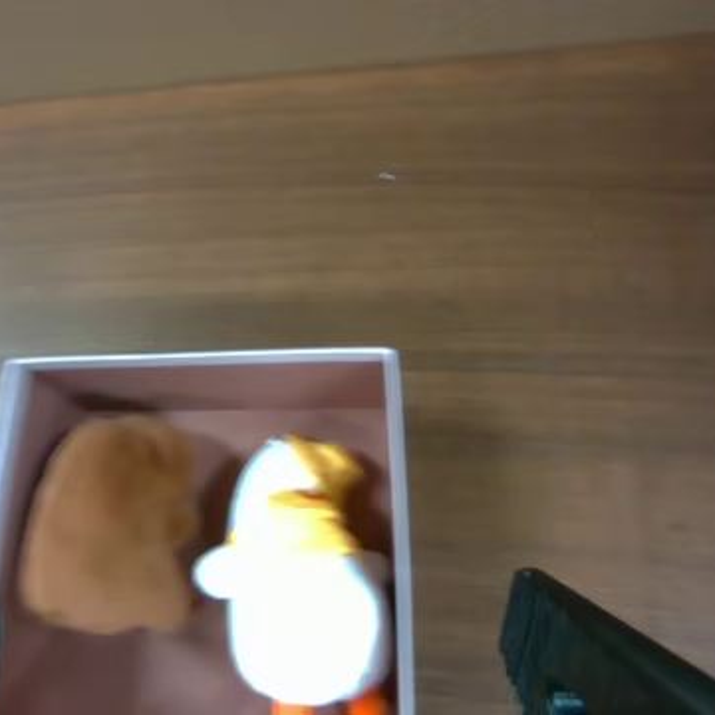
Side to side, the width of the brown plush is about 8 centimetres.
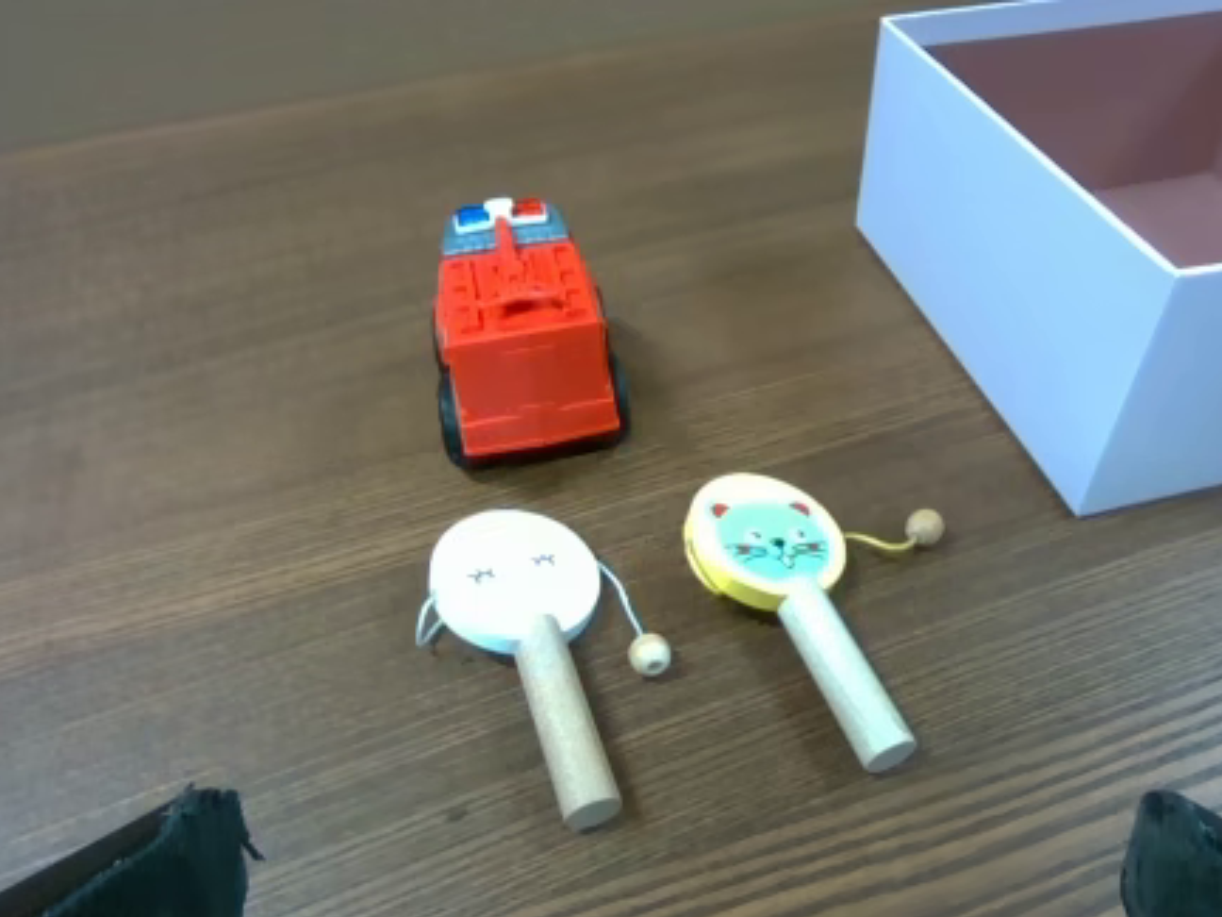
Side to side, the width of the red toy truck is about 5 centimetres.
